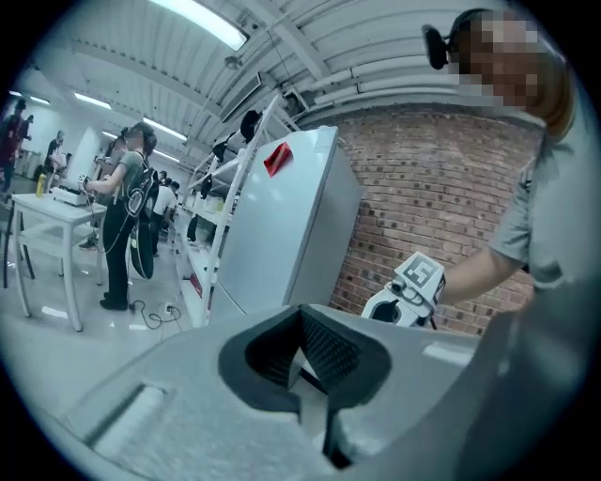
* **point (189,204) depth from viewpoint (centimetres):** 204.0
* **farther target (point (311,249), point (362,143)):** point (362,143)
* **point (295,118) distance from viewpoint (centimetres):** 149.7
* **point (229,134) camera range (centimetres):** 132.0
